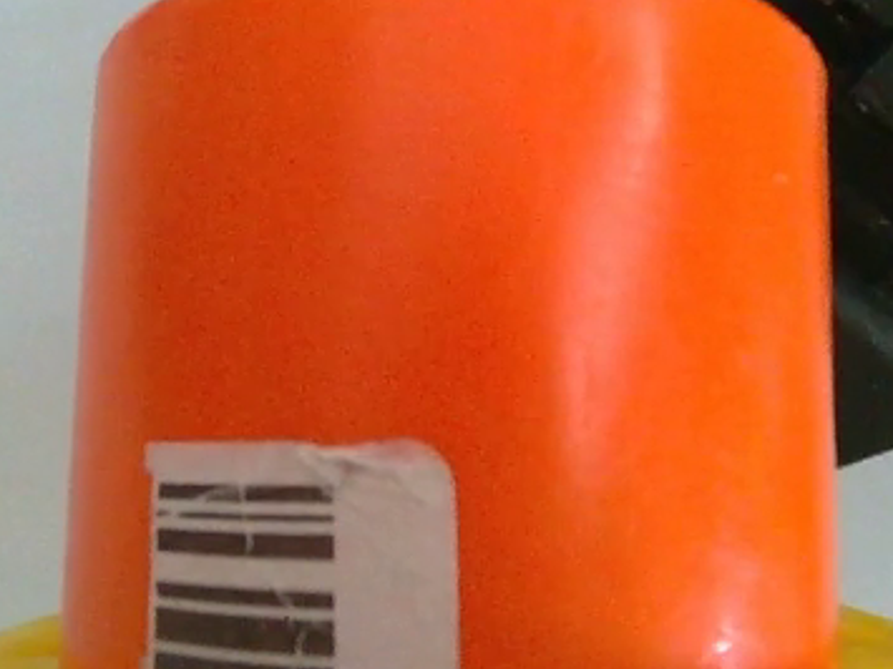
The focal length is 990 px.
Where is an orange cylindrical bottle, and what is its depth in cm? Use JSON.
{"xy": [459, 250], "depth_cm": 5.5}
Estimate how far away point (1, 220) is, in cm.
33.6
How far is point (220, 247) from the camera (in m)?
0.058
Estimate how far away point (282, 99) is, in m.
0.057
